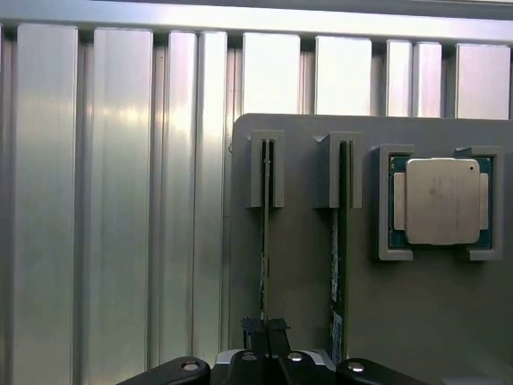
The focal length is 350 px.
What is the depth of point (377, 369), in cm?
9.9
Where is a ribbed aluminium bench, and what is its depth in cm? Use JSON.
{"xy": [99, 225], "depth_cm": 18.8}
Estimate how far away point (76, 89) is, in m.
0.19
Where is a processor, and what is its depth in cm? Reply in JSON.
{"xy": [443, 201], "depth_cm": 17.4}
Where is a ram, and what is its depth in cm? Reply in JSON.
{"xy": [266, 260], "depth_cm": 16.7}
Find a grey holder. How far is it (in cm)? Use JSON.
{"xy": [304, 296], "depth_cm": 18.5}
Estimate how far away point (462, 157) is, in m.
0.18
